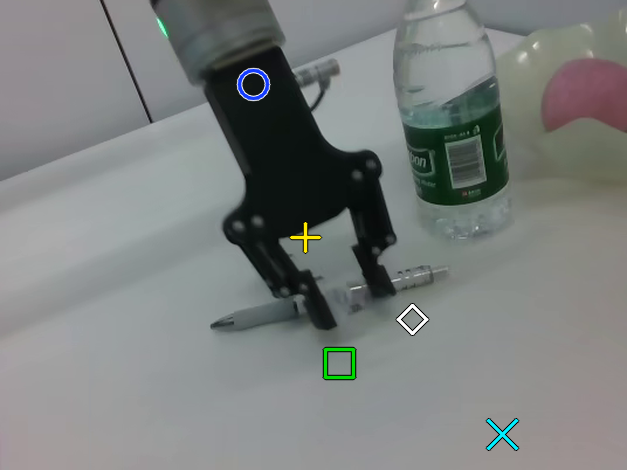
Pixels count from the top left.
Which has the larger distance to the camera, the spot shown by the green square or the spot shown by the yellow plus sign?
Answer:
The spot shown by the yellow plus sign.
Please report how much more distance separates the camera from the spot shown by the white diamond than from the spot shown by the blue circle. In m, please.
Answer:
0.062 metres.
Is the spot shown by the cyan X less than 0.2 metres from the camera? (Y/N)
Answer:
N.
